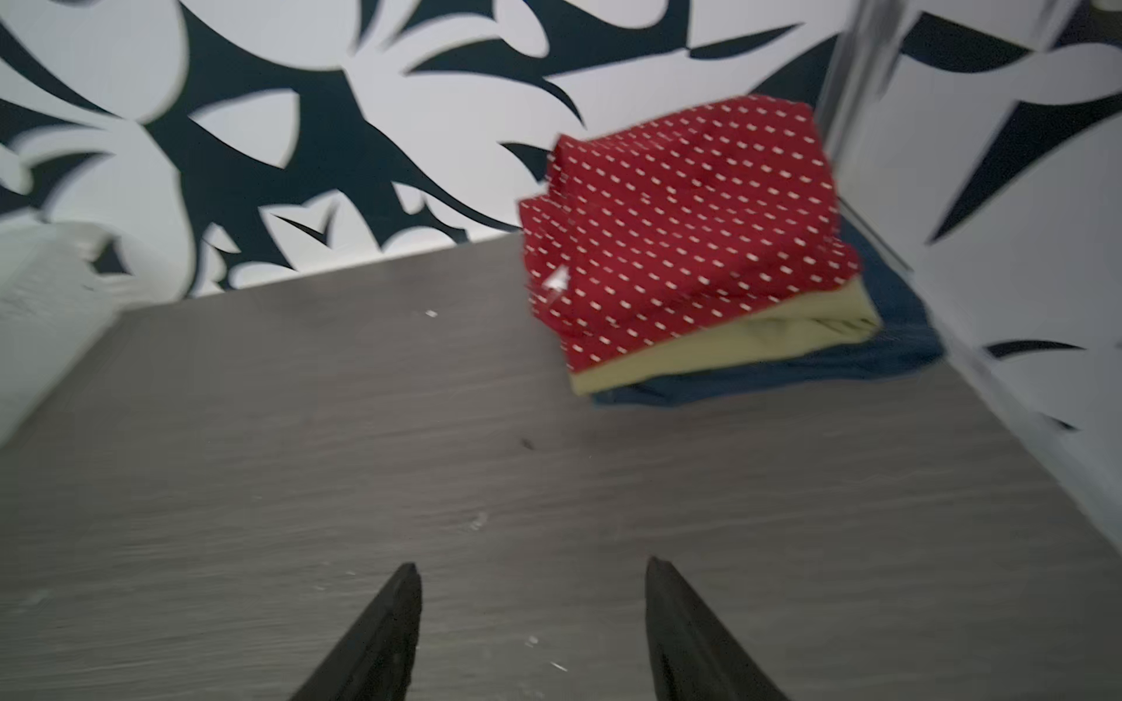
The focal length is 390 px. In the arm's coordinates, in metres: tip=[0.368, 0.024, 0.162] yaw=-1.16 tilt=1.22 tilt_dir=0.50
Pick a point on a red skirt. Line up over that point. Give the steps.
Red skirt: pixel (685, 223)
Spot straight below the gripper: (596, 664)
Offset right in the picture ≈ 0.091 m
Offset up in the picture ≈ 0.210 m
Picture right, in the arm's axes = (cos(yaw), sin(yaw)) = (cos(-1.16), sin(-1.16)) = (0.399, -0.917)
Picture up, in the arm's axes = (-sin(yaw), cos(yaw)) = (0.917, 0.399)
Move = offset right × picture right + offset up × picture up = 0.091 × (0.399, -0.917) + 0.210 × (0.917, 0.399) = (0.229, 0.000) m
New position = tip + move = (0.368, 0.024) + (0.229, 0.000) = (0.597, 0.024) m
Distance to move = √(0.229² + 0.000²) = 0.229 m
Lined up before the move (within 0.02 m)? 0.229 ≥ 0.02, so no
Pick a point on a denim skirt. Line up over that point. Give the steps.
Denim skirt: pixel (790, 369)
Spot straight below the gripper: (596, 664)
Offset right in the picture ≈ 0.149 m
Offset up in the picture ≈ 0.145 m
Picture right, in the arm's axes = (cos(yaw), sin(yaw)) = (cos(-1.16), sin(-1.16)) = (0.399, -0.917)
Picture up, in the arm's axes = (-sin(yaw), cos(yaw)) = (0.917, 0.399)
Move = offset right × picture right + offset up × picture up = 0.149 × (0.399, -0.917) + 0.145 × (0.917, 0.399) = (0.192, -0.079) m
New position = tip + move = (0.368, 0.024) + (0.192, -0.079) = (0.560, -0.055) m
Distance to move = √(0.192² + (-0.079)²) = 0.208 m
Lined up before the move (within 0.02 m)? 0.208 ≥ 0.02, so no
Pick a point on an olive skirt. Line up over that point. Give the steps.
Olive skirt: pixel (729, 340)
Spot straight below the gripper: (596, 664)
Offset right in the picture ≈ 0.107 m
Offset up in the picture ≈ 0.150 m
Picture right, in the arm's axes = (cos(yaw), sin(yaw)) = (cos(-1.16), sin(-1.16)) = (0.399, -0.917)
Picture up, in the arm's axes = (-sin(yaw), cos(yaw)) = (0.917, 0.399)
Move = offset right × picture right + offset up × picture up = 0.107 × (0.399, -0.917) + 0.150 × (0.917, 0.399) = (0.180, -0.038) m
New position = tip + move = (0.368, 0.024) + (0.180, -0.038) = (0.548, -0.014) m
Distance to move = √(0.180² + (-0.038)²) = 0.184 m
Lined up before the move (within 0.02 m)? 0.184 ≥ 0.02, so no
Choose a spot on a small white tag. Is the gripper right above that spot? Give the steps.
Small white tag: pixel (556, 281)
Spot straight below the gripper: (596, 664)
Offset right in the picture ≈ 0.001 m
Offset up in the picture ≈ 0.186 m
Picture right, in the arm's axes = (cos(yaw), sin(yaw)) = (cos(-1.16), sin(-1.16)) = (0.399, -0.917)
Picture up, in the arm's axes = (-sin(yaw), cos(yaw)) = (0.917, 0.399)
Move = offset right × picture right + offset up × picture up = 0.001 × (0.399, -0.917) + 0.186 × (0.917, 0.399) = (0.171, 0.073) m
New position = tip + move = (0.368, 0.024) + (0.171, 0.073) = (0.539, 0.097) m
Distance to move = √(0.171² + 0.073²) = 0.186 m
Lined up (within 0.02 m)? 0.186 ≥ 0.02, so no
